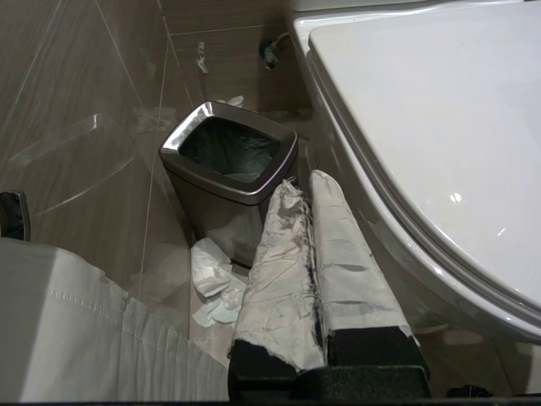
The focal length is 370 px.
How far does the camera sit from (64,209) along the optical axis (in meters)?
0.36

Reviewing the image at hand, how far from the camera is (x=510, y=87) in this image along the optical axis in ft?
1.51

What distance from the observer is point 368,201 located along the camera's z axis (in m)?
0.43

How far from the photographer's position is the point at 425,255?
14.88 inches

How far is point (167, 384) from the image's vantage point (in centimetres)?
29.2

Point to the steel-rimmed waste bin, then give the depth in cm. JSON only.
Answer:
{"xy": [230, 163], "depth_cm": 77.5}

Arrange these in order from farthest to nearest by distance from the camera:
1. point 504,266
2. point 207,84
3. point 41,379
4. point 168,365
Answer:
point 207,84
point 504,266
point 168,365
point 41,379

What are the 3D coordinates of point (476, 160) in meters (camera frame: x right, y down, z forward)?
(0.226, -0.047, 0.403)

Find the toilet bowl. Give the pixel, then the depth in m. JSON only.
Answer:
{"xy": [472, 140], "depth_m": 0.418}

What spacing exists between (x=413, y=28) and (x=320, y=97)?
176 mm

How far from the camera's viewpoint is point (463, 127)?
0.43 meters

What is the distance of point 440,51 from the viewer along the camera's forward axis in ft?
1.67

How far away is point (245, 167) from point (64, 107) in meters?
0.43

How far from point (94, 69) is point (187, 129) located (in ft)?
0.78

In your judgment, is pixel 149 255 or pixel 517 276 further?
pixel 149 255

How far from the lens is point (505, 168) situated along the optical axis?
0.40 meters

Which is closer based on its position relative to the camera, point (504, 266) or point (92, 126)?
point (504, 266)

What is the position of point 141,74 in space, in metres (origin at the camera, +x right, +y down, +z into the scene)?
(-0.227, -0.225, 0.648)

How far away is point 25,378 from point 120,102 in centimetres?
45.4
